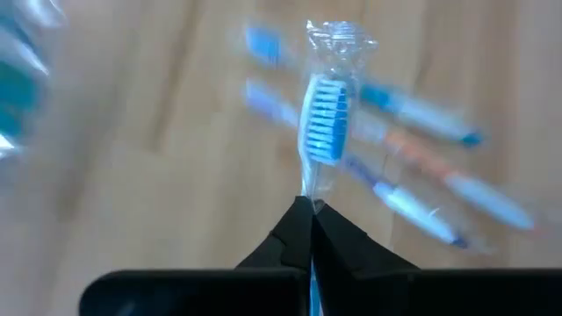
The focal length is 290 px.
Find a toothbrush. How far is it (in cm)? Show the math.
Position in the image: (469, 188)
Edge pixels: (355, 121), (533, 224)
Apparent size = √((533 − 355)² + (224 − 121)²) = 206 px
True size ≈ 18.3 cm
Distance from the camera = focal length × true size ÷ apparent size = 290 × 18.3 ÷ 206 = 25.8 cm
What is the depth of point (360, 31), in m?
0.283
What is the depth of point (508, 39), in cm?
28.5
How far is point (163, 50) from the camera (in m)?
0.277
